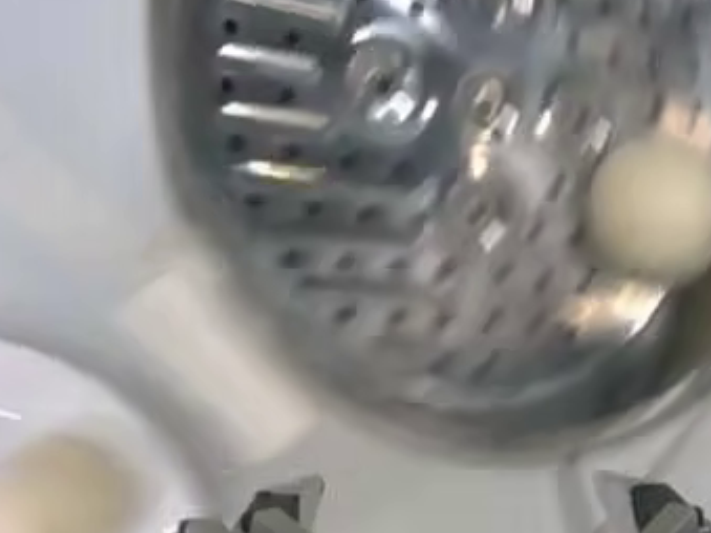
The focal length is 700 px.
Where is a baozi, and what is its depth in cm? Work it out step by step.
Location: (663, 206)
Endpoints: (641, 275), (681, 138)
Apparent size = √((681 − 641)² + (275 − 138)²) = 143 px
Actual size ≈ 6.8 cm
Distance = focal length × actual size ÷ apparent size = 700 × 6.8 ÷ 143 = 33.3 cm
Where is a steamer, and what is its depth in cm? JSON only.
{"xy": [384, 185], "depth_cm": 30.9}
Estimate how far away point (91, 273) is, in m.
0.404
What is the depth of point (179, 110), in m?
0.263
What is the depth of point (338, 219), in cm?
30.4
